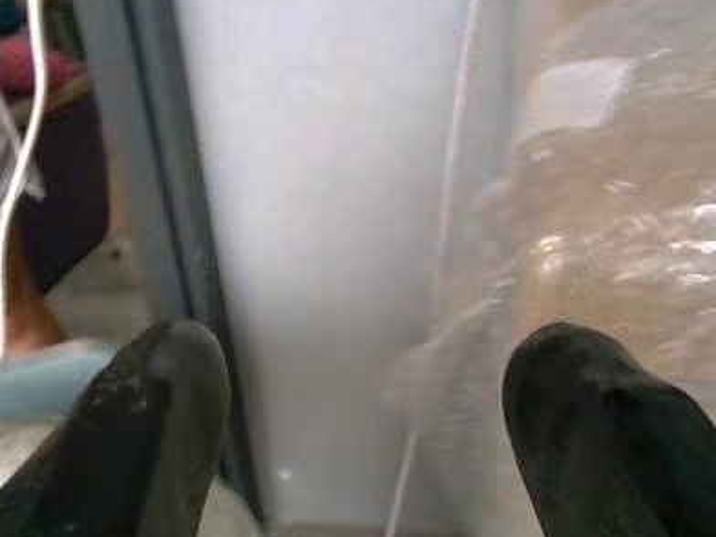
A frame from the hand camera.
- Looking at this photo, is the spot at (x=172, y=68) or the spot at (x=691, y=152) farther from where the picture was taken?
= spot at (x=172, y=68)
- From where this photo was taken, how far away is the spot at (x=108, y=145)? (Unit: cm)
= 76.9
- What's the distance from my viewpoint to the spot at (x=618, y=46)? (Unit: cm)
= 24.0
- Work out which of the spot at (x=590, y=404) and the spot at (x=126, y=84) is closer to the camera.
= spot at (x=590, y=404)
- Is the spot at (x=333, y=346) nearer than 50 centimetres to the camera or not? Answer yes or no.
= no
